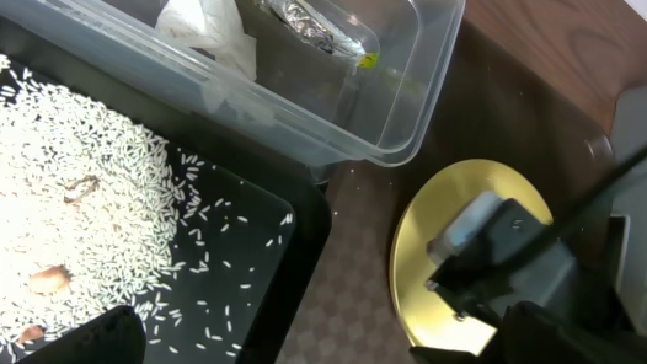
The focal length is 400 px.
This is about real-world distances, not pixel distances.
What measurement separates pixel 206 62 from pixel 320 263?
0.172 metres

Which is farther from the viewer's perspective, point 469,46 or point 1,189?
point 469,46

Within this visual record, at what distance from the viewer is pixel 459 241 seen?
0.179 m

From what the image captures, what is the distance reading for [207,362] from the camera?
25.6 cm

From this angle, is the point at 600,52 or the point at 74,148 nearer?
the point at 74,148

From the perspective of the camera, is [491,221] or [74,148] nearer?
[491,221]

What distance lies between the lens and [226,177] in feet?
0.897

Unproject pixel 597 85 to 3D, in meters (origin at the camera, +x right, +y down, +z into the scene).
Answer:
(0.314, -0.111, 0.457)

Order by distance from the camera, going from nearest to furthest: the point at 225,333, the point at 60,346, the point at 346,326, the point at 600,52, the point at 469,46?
the point at 60,346 → the point at 225,333 → the point at 346,326 → the point at 469,46 → the point at 600,52

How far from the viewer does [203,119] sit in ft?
0.841

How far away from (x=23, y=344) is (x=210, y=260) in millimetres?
110

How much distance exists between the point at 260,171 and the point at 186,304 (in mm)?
99

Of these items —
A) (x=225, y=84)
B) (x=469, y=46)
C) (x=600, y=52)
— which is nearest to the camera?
(x=225, y=84)

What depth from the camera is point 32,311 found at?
221 millimetres

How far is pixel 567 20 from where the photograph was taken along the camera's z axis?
1.468 ft

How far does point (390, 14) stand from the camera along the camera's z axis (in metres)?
0.281

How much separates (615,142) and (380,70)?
334 millimetres

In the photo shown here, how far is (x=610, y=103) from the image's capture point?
46.5 cm

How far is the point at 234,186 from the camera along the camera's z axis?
275 millimetres

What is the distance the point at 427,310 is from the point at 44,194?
283mm

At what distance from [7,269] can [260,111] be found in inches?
6.60

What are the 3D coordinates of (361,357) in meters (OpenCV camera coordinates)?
(0.028, 0.133, 0.301)

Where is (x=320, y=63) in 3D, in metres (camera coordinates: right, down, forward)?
(-0.003, -0.090, 0.303)
